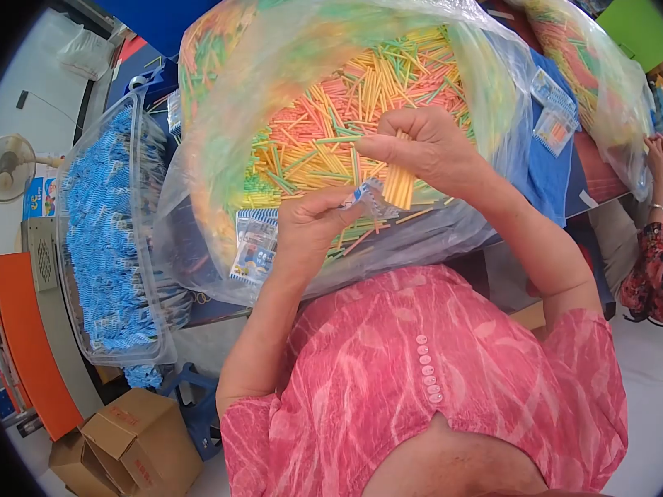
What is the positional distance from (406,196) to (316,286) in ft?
0.634

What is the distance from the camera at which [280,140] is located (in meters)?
0.340

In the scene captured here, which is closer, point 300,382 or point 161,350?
point 300,382

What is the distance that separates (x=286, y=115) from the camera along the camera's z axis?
330 mm

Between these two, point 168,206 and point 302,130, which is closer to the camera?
point 168,206

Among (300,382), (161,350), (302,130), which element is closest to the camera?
(300,382)

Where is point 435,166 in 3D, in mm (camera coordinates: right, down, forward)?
(81, -65, 181)

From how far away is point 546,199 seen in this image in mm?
325

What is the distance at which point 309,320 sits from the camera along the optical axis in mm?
345

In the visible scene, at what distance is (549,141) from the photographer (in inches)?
12.73

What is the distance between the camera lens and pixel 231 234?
36.0 centimetres

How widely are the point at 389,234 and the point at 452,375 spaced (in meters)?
0.225

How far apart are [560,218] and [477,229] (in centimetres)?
21.7

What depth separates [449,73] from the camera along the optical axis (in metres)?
0.321

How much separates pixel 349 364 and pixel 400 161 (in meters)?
0.189

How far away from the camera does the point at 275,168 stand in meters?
0.354

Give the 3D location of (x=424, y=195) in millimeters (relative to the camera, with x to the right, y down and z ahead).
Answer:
(139, -80, 359)

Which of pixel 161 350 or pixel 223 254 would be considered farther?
pixel 223 254

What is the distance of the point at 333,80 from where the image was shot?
1.077 feet

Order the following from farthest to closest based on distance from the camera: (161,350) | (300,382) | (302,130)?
(302,130) > (161,350) > (300,382)

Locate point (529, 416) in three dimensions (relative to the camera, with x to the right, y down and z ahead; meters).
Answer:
(0.148, 0.131, 0.118)

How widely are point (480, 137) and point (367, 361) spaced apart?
0.342m

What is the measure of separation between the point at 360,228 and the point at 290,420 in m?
0.270
